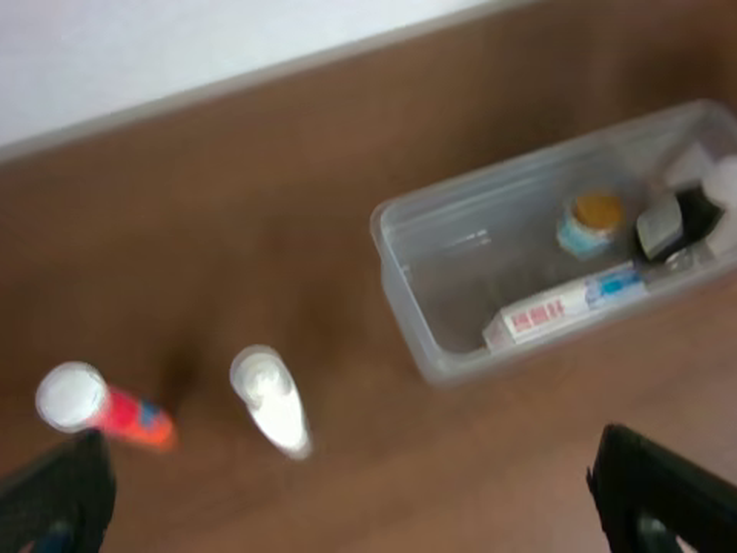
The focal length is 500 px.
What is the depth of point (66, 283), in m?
0.459
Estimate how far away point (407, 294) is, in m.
0.343
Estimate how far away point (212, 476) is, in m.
0.388
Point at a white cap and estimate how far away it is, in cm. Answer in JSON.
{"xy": [71, 394], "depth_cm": 27.8}
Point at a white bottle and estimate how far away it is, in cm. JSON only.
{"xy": [261, 381], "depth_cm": 27.8}
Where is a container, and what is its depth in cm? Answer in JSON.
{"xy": [473, 255], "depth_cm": 46.6}
